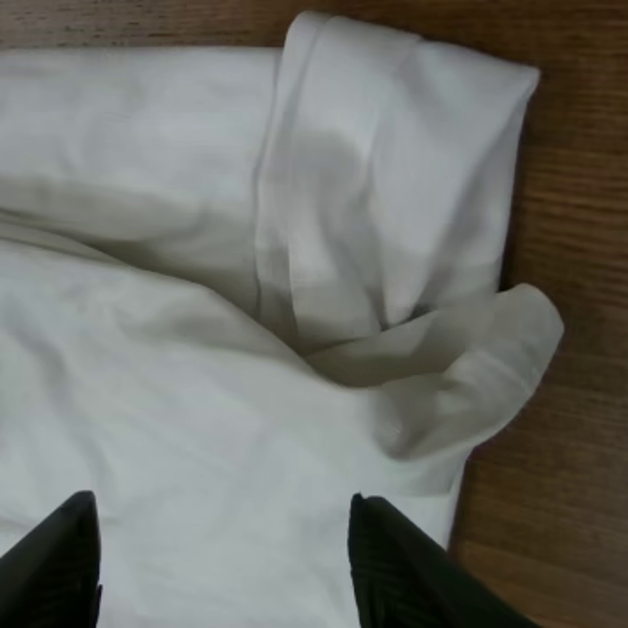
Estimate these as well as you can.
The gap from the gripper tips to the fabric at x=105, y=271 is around 0.14 m.
